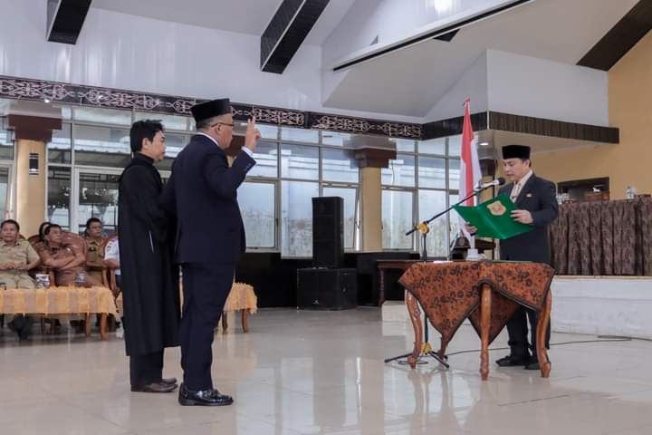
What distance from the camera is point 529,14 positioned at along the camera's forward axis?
9.85 metres

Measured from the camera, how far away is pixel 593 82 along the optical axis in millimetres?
11719

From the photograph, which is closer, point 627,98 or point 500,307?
point 500,307

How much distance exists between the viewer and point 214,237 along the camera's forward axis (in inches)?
125

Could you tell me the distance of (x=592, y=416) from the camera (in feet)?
9.81

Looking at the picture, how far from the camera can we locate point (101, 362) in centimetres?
495

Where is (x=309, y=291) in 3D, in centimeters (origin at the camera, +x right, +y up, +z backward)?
(-25, -112, -1099)

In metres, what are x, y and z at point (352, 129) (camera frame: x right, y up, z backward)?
(0.41, 1.36, -11.20)

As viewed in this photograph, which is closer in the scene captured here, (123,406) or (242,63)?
(123,406)

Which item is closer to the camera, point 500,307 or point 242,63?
point 500,307

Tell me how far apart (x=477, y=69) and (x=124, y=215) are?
8.09m

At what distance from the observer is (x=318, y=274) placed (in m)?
10.9

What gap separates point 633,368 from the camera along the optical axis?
4484 millimetres

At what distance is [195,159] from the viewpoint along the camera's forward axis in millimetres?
3209

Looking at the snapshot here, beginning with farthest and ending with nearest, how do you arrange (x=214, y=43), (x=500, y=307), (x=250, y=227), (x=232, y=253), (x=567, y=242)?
(x=250, y=227) → (x=214, y=43) → (x=567, y=242) → (x=500, y=307) → (x=232, y=253)

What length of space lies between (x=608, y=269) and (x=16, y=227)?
19.9 feet

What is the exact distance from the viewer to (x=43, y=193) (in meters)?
10.4

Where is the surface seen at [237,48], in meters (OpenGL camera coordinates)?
(-1.25, 2.38, -10.24)

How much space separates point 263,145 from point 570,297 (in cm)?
661

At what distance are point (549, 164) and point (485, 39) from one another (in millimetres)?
3389

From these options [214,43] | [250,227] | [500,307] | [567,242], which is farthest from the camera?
[250,227]

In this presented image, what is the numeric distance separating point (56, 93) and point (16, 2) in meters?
1.18

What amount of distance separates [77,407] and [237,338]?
10.7ft
